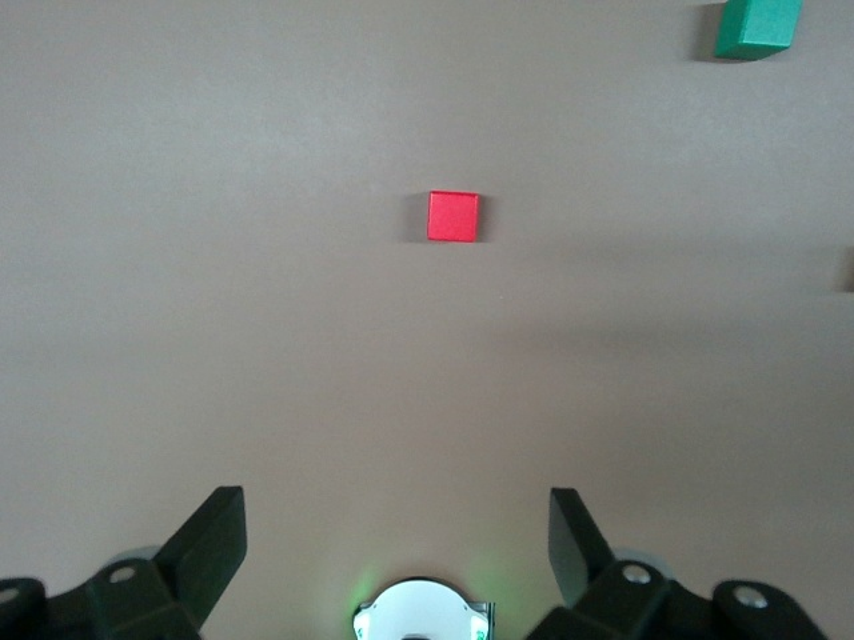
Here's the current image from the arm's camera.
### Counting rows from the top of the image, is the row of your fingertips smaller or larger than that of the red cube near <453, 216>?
larger

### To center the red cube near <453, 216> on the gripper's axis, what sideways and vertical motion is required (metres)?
right: 0.032 and up: 0.142

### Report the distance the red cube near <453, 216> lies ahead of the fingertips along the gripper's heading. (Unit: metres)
0.386

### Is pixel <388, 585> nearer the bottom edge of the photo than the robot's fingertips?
yes

